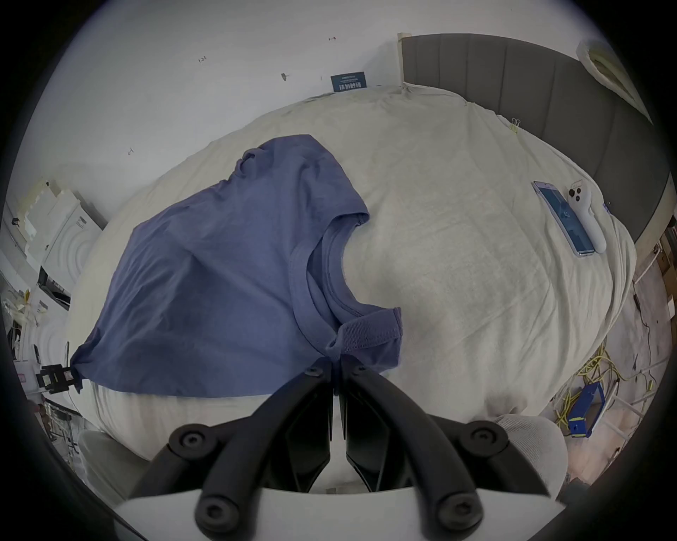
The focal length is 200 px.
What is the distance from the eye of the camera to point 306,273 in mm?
192

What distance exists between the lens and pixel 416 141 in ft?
0.99

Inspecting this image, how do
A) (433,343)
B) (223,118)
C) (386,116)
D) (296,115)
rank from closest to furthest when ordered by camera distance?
(433,343)
(386,116)
(296,115)
(223,118)

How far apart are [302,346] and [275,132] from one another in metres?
0.58

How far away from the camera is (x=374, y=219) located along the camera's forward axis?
0.740 ft

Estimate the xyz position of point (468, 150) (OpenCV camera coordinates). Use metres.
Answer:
(0.231, -0.216, 0.265)

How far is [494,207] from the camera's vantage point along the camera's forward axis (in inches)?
7.99

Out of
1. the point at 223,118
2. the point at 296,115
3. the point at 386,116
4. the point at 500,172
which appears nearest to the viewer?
the point at 500,172

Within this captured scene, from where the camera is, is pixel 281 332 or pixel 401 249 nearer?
pixel 281 332

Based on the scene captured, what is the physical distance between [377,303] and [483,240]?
14.2 cm

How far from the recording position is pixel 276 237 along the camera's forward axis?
8.93 inches

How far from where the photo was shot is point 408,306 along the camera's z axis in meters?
0.17

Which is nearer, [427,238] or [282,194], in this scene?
[427,238]

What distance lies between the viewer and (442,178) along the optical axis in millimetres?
242

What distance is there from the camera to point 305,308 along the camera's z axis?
0.18m

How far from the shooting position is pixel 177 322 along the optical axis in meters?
0.20

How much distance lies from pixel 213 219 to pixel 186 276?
10.8 centimetres

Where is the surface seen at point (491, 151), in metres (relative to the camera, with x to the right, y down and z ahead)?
(0.283, -0.222, 0.256)

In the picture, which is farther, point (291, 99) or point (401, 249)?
point (291, 99)

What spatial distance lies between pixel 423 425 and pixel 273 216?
258mm

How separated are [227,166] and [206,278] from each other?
0.35 m

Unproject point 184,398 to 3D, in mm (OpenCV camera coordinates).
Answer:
(-190, 157, 165)

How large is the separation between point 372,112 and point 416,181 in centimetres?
34.7
